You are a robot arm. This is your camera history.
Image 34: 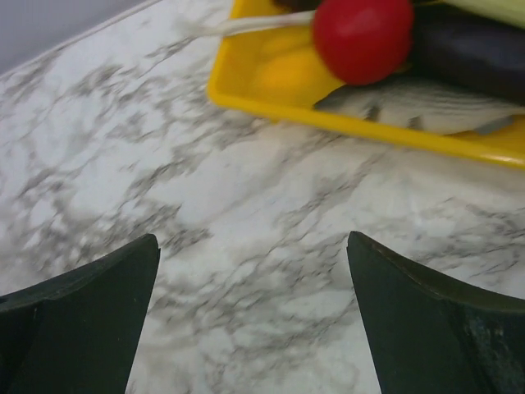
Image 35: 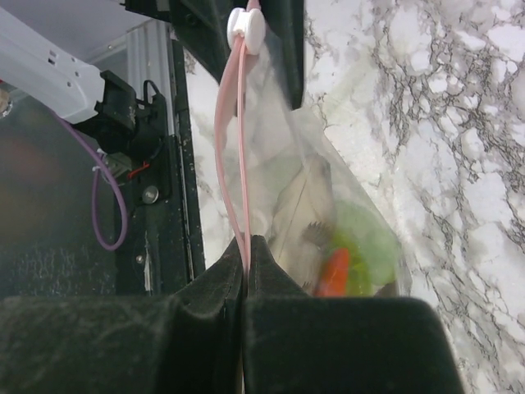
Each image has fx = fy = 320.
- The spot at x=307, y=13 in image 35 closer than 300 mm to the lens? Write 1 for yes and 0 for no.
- 0
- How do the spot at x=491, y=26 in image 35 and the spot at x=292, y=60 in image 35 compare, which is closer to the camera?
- the spot at x=292, y=60 in image 35
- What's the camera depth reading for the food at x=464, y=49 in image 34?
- 238 mm
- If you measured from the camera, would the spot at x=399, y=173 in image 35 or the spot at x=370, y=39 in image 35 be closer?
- the spot at x=399, y=173 in image 35
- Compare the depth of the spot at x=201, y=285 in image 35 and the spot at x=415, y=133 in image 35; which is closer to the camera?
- the spot at x=201, y=285 in image 35
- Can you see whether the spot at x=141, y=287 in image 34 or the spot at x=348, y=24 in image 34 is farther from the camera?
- the spot at x=348, y=24 in image 34
